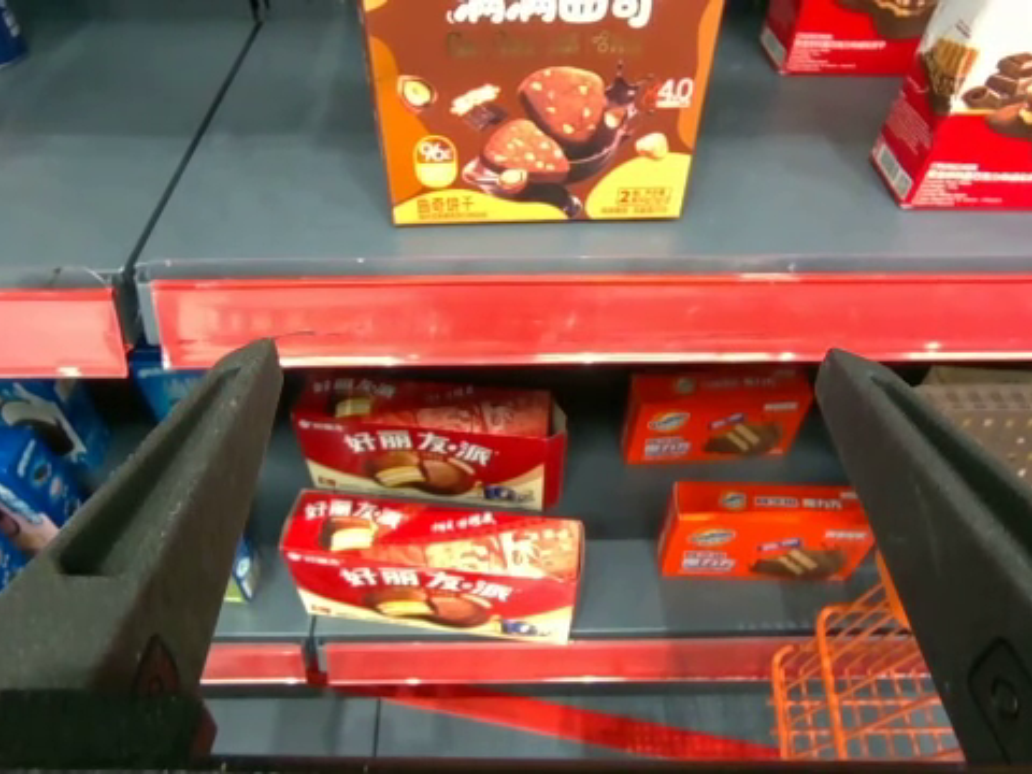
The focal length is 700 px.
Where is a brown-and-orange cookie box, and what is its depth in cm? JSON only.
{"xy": [424, 566], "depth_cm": 50.8}
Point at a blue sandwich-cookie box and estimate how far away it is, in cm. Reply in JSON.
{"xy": [41, 405], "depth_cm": 58.7}
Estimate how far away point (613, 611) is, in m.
0.60
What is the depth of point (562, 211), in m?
0.31
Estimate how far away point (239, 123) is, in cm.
37.8
